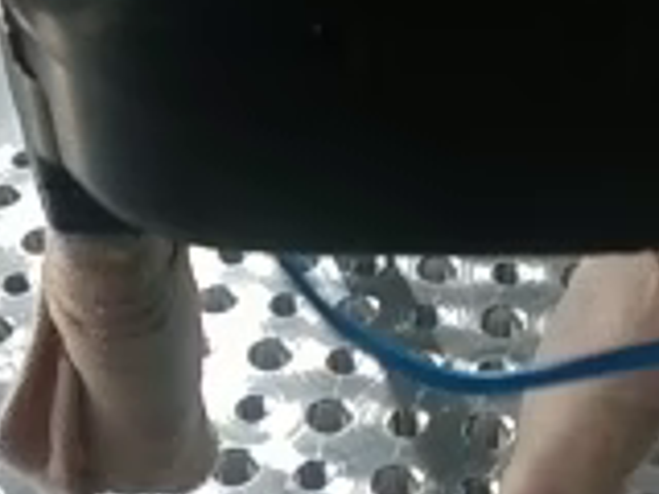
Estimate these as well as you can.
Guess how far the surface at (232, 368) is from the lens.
232 mm
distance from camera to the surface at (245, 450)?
216 mm
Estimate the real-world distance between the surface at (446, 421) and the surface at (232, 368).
42 mm
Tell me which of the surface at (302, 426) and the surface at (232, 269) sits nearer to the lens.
the surface at (302, 426)
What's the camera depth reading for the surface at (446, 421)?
218 mm
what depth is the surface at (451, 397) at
223 mm
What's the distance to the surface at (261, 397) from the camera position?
226 mm
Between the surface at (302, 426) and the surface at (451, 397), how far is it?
27 mm
